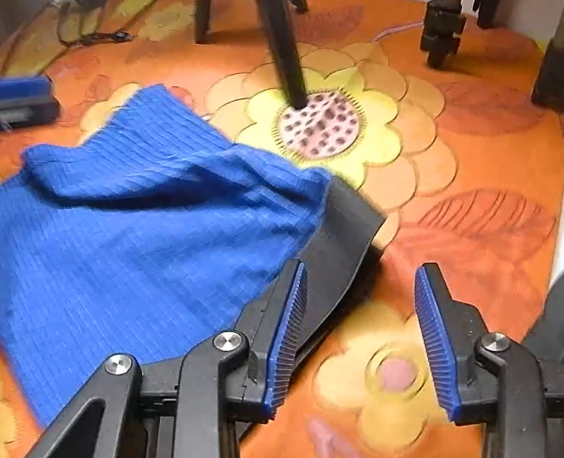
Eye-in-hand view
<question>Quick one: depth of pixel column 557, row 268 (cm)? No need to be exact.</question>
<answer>14</answer>
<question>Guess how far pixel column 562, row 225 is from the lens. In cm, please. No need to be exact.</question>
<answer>15</answer>
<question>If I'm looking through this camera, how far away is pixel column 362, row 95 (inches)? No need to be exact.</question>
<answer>9</answer>
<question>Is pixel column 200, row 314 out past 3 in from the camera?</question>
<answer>Yes.</answer>
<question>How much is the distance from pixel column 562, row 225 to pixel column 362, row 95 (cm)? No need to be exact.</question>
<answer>15</answer>
